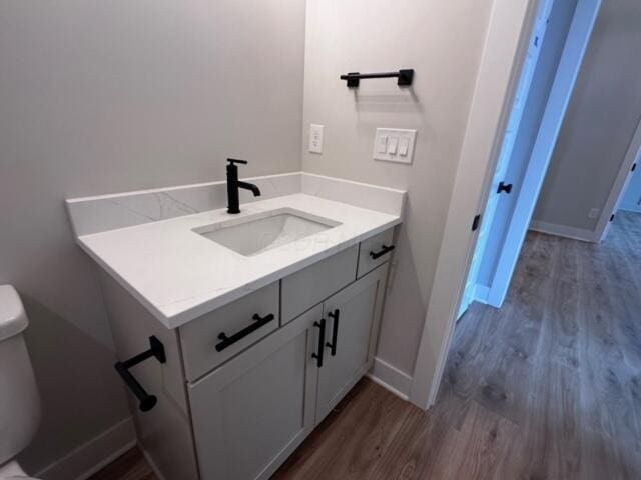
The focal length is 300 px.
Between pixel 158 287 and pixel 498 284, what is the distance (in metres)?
2.28

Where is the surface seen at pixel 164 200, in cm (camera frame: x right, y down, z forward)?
(-54, -14, 104)

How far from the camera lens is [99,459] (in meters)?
1.12

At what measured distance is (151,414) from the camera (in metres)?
0.96

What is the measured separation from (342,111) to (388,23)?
13.7 inches

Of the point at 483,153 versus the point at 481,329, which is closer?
the point at 483,153

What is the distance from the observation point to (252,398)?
0.83 metres

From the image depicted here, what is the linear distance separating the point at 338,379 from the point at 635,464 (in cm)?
124

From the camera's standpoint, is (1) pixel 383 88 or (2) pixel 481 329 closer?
(1) pixel 383 88

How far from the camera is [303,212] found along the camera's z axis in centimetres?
126

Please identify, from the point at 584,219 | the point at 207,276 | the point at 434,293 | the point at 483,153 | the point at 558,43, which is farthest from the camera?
the point at 584,219

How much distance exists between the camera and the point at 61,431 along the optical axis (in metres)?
1.01

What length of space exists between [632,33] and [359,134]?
3.84 m

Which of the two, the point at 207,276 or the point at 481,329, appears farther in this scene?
the point at 481,329

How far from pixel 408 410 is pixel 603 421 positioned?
904mm

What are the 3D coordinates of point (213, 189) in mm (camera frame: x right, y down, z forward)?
(-414, -196, 1164)

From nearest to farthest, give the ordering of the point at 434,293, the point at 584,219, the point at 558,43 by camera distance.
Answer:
the point at 434,293 < the point at 558,43 < the point at 584,219

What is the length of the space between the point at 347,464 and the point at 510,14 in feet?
5.32

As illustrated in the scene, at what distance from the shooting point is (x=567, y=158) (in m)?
3.62

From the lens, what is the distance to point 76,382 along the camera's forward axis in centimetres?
101

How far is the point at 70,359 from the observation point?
3.20 ft

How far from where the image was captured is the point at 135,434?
3.93 feet

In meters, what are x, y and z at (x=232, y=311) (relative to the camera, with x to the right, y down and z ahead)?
(-0.20, 0.16, 0.68)
